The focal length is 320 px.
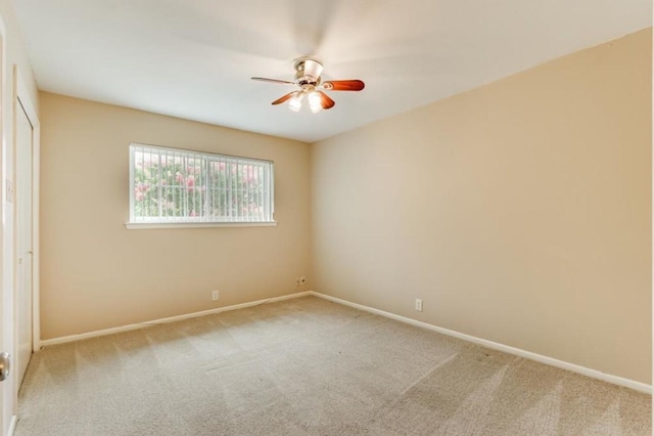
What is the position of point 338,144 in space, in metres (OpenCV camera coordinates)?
(0.17, -1.03, 4.50)

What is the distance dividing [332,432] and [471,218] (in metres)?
2.21

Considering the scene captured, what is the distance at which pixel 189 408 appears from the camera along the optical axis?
6.63 ft

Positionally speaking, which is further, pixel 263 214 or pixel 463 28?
pixel 263 214

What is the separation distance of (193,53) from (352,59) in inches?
47.0

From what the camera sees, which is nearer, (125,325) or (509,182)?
(509,182)

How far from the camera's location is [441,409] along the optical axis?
6.55 ft

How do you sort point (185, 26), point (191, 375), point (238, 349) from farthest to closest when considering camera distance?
point (238, 349), point (191, 375), point (185, 26)

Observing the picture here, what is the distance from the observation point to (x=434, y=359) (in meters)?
2.68

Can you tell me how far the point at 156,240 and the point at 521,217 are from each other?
12.1 feet

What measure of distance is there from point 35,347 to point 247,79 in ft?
9.98

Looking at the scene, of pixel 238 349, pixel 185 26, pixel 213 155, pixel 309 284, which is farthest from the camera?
pixel 309 284

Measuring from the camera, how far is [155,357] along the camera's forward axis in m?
2.74

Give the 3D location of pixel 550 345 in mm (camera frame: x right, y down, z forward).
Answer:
(1799, 1025, 2570)

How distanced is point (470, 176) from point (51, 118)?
404 cm

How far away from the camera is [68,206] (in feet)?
10.2

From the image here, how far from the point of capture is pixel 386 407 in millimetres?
2018

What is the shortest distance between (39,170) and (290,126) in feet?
8.52

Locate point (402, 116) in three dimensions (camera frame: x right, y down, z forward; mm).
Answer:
(862, -1167, 3662)

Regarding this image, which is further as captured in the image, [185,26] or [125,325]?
[125,325]

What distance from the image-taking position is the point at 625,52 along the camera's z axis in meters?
2.21

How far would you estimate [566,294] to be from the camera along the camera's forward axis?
2.48 metres

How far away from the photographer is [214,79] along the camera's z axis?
9.16ft
